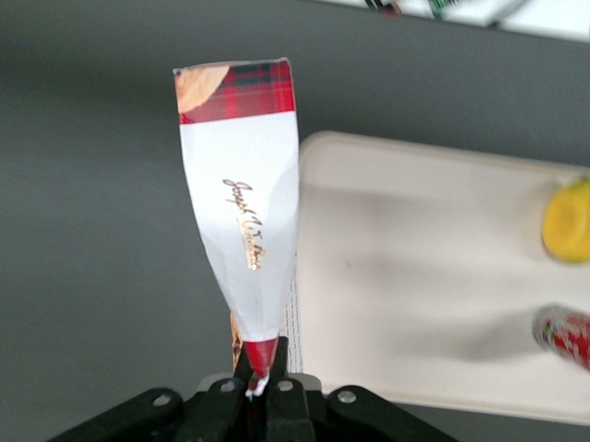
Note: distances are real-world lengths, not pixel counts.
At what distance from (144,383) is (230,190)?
13.80 inches

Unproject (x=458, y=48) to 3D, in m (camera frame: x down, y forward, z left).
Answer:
(-0.177, 0.394, -0.168)

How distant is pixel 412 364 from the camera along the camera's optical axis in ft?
1.309

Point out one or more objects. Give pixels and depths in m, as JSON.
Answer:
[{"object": "box", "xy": [241, 205], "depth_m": 0.121}, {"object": "tray", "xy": [415, 284], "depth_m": 0.396}]

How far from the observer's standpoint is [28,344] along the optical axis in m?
0.382

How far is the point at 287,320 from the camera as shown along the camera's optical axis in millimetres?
392

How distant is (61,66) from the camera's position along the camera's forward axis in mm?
377

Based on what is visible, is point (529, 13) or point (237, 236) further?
point (529, 13)

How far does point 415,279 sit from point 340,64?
0.768 ft

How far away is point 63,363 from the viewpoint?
38.4cm

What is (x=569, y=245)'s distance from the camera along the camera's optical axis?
0.376 m

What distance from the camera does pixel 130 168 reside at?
38.3 cm

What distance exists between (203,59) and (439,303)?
1.148 feet

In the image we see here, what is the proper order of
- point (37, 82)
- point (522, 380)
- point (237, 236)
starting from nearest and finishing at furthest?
point (237, 236) < point (37, 82) < point (522, 380)

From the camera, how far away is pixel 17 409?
383 mm

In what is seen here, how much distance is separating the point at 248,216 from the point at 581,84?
0.441 metres

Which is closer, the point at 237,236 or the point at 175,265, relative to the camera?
the point at 237,236

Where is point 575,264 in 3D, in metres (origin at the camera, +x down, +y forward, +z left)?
(0.046, 0.404, -0.299)
